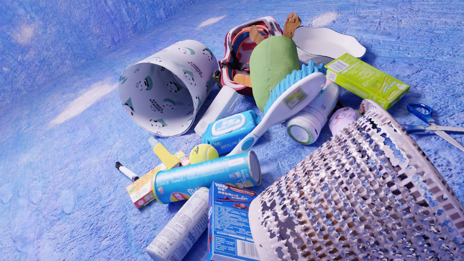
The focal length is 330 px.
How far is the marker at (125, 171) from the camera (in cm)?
85.9
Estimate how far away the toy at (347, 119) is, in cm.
63.5
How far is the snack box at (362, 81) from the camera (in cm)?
69.6
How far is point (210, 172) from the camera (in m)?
0.628
